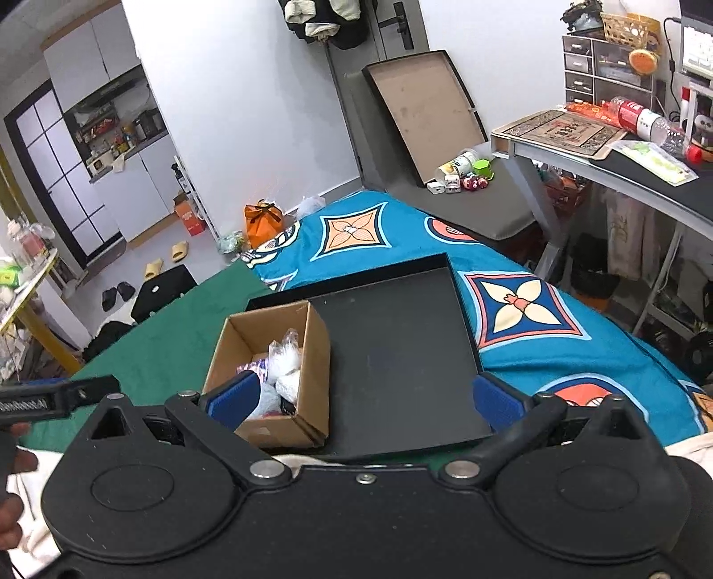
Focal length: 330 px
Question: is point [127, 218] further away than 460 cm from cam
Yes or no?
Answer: No.

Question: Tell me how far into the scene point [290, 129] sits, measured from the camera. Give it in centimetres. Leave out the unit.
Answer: 160.0

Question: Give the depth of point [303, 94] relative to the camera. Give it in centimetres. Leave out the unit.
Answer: 152.4

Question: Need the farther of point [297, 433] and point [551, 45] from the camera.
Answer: point [551, 45]

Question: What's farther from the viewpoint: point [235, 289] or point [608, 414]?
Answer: point [235, 289]

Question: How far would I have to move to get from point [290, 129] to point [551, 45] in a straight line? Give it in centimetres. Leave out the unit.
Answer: 137.1

